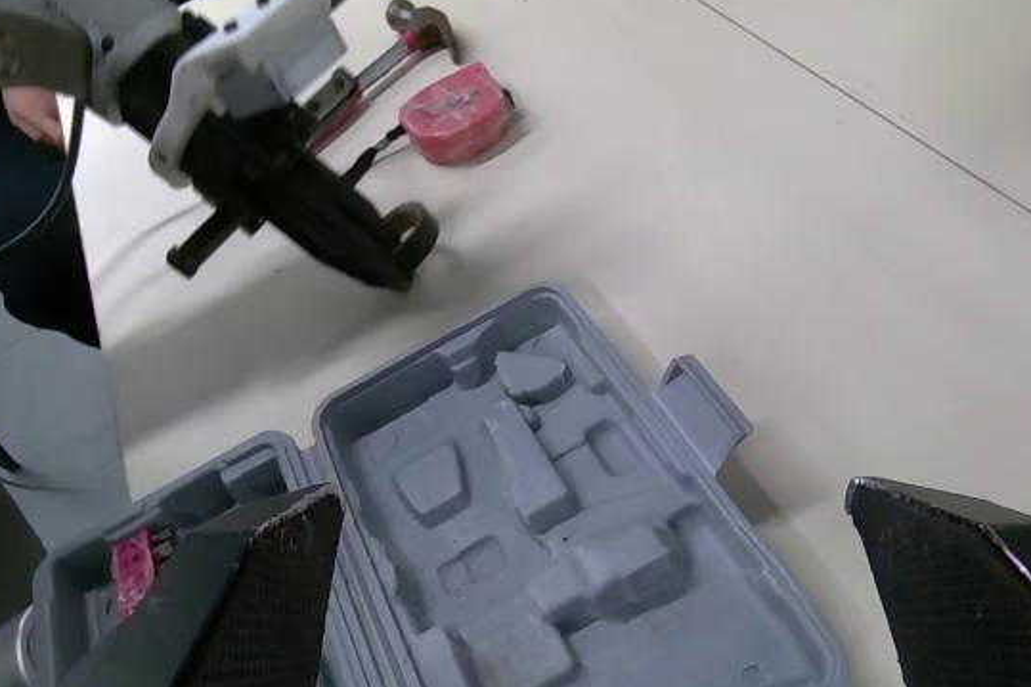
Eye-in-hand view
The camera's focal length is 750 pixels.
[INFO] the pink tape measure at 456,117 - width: 5.6cm.
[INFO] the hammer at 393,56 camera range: 47.1cm.
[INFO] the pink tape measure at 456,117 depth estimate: 40.5cm.
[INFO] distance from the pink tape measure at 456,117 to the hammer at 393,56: 10.6cm.
